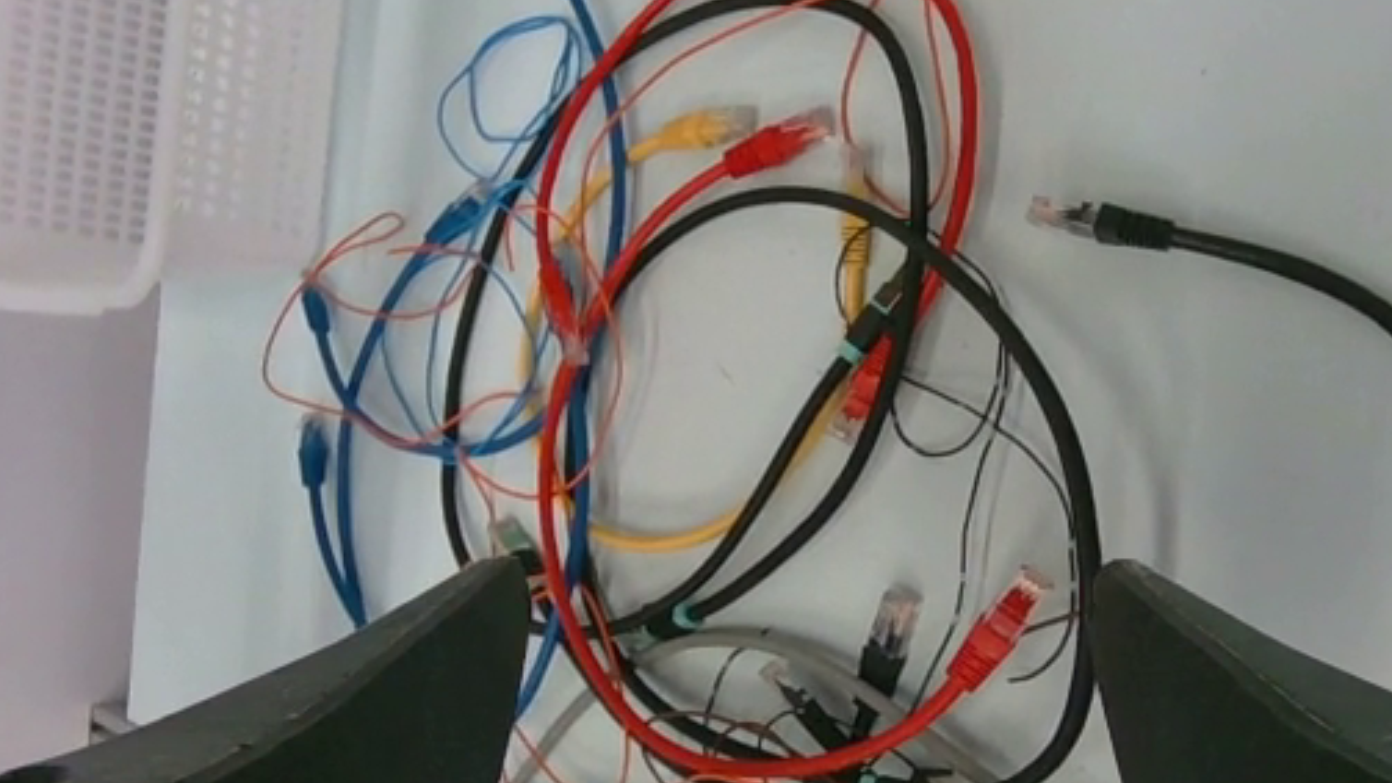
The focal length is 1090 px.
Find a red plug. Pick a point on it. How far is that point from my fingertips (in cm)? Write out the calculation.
Where the fingertips would meet: at (805, 577), depth ≈ 14.9 cm
Red plug: at (1003, 626), depth ≈ 32.3 cm
Ahead = object depth − fingertip depth = 32.3 − 14.9 = 17.4 cm
Right of the fingertips ≈ 5.7 cm
Down from the fingertips ≈ 3.4 cm
Total distance = √(ahead² + right² + down²) = √(17.4² + 5.7² + 3.4²) = 18.6 cm
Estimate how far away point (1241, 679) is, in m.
0.097
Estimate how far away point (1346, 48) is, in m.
0.300
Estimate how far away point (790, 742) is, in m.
0.400
